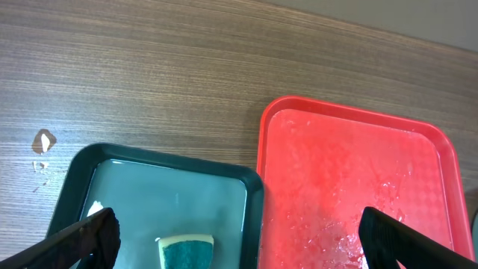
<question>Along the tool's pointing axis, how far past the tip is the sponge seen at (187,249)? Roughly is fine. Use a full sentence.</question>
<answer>Along the tool axis, the sponge seen at (187,249) sits beyond the tool tip by 9 cm.</answer>
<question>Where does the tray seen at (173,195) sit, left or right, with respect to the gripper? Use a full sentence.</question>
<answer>Aligning the TCP with the tray seen at (173,195) requires a shift to the left.</answer>
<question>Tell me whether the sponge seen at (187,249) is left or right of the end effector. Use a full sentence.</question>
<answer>Compared with the jaws, the sponge seen at (187,249) is off to the left.</answer>
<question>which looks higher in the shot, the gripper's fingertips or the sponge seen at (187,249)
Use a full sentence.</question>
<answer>The gripper's fingertips are higher in the shot.</answer>
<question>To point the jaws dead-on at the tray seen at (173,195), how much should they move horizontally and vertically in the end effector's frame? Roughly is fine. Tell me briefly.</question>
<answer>Go 7 cm to the left and 11 cm down.</answer>
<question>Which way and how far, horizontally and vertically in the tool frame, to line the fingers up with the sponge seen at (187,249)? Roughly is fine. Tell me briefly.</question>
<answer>You'd move 5 cm to the left and 13 cm down.</answer>
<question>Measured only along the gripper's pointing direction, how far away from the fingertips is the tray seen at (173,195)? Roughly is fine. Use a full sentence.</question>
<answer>The fingertips would draw level with the tray seen at (173,195) after a forward move of 14 cm.</answer>
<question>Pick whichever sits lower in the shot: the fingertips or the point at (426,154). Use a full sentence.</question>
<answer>In the shot, the fingertips appear lower than the point at (426,154).</answer>
